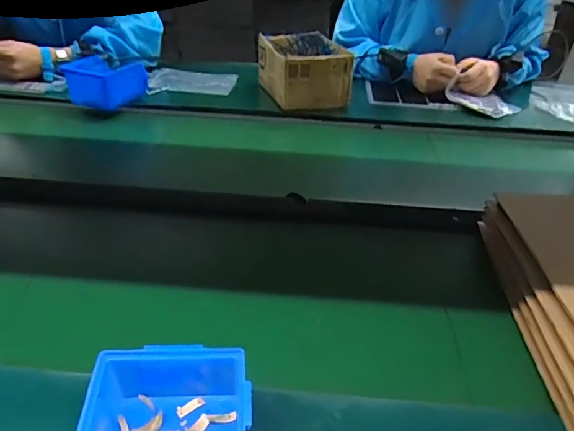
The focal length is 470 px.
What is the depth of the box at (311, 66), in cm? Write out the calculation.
Endpoints: (257, 71), (353, 71)
Physical size ≈ 20.7 cm
Size in the image = 353 - 257 = 96 px
Depth = focal length · physical size / size in the image = 470 · 20.7 / 96 = 101.3 cm
